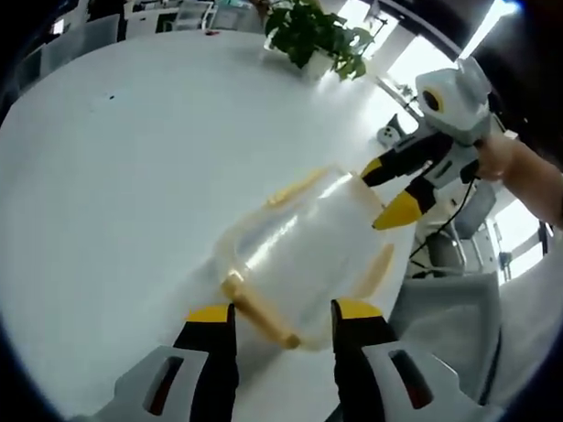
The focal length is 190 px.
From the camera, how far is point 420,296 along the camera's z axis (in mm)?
234

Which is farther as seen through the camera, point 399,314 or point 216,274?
point 399,314

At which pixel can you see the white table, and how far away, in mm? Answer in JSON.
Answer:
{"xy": [124, 193], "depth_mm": 165}

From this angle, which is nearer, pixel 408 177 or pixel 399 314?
pixel 399 314

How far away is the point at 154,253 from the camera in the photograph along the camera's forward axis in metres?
0.156

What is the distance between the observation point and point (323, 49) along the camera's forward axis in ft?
1.409

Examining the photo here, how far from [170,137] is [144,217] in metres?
0.124

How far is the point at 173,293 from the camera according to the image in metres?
0.147

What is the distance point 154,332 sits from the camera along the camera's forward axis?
0.120m

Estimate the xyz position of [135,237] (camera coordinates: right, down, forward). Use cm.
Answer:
(-14.7, 2.6, 15.3)

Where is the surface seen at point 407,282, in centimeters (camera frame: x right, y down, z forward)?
(22.0, 12.5, 27.0)

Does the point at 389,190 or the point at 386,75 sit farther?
the point at 386,75

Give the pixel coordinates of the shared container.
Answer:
(307, 253)

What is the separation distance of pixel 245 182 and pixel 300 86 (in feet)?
1.393

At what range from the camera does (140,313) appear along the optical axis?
12.3cm

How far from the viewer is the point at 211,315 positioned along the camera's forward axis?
8.5 centimetres

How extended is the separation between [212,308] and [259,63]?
2.143ft

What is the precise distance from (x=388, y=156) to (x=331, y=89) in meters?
0.555

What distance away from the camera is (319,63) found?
1.517ft
